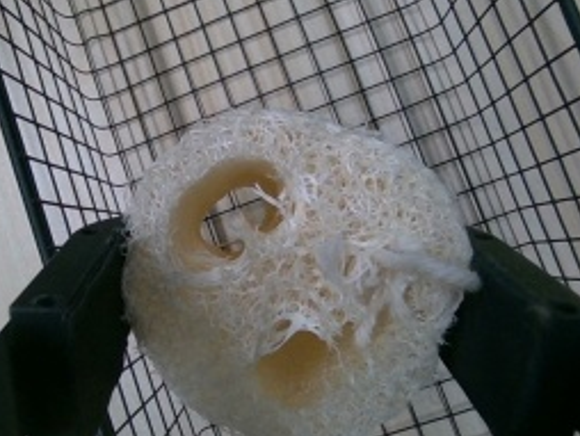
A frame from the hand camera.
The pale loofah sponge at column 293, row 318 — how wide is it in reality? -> 5.7 cm
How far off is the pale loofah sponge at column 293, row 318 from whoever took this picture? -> 7.9 cm
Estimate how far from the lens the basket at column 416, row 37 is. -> 19.9 cm
